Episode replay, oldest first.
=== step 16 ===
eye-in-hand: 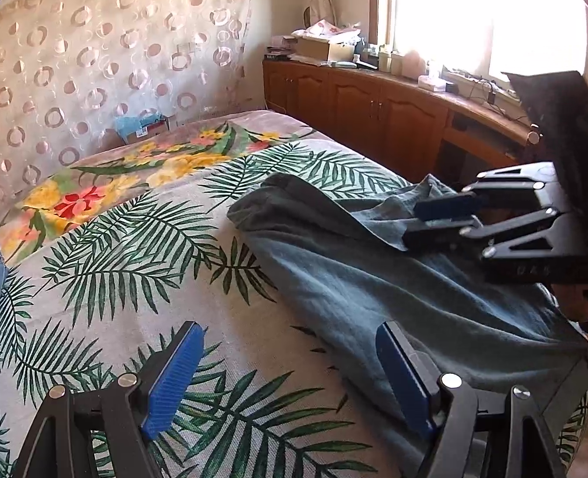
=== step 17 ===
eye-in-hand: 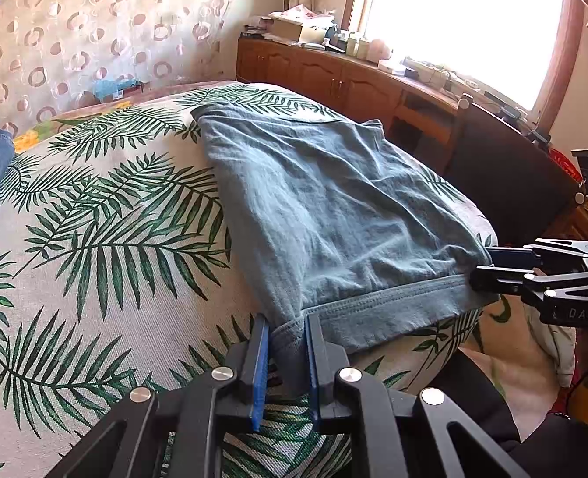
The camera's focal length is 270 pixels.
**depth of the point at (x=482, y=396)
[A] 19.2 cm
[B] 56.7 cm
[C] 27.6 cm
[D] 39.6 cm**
A

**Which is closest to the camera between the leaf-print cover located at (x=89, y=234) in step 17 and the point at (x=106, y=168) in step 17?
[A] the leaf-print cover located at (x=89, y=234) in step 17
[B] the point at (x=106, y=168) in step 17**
A

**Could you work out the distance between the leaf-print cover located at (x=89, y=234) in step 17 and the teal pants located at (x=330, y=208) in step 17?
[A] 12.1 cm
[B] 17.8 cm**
B

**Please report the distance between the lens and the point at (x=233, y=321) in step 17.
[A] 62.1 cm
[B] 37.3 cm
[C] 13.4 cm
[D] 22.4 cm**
C

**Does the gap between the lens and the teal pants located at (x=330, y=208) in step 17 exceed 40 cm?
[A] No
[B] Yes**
A

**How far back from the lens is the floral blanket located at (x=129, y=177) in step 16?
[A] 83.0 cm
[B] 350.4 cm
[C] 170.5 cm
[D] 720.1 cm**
A

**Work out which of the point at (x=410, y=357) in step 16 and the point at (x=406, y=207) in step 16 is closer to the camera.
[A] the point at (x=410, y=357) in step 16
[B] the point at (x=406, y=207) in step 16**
A

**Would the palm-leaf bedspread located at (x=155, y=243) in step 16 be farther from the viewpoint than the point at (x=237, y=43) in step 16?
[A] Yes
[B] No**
B

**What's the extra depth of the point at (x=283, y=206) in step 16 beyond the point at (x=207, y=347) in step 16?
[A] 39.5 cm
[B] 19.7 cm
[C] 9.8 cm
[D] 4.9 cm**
D

